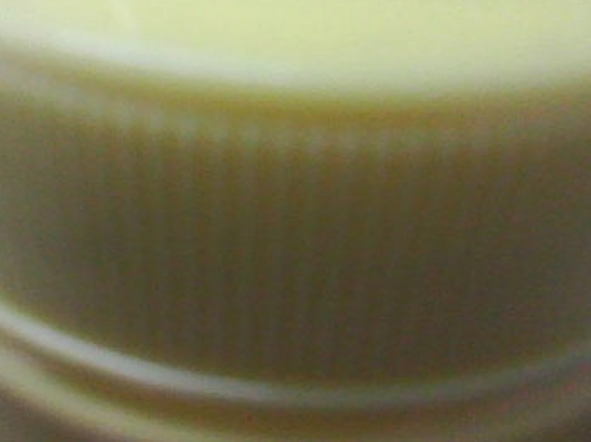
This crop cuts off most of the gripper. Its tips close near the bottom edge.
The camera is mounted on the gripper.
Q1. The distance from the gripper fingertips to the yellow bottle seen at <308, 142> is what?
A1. Approximately 2.1 in.

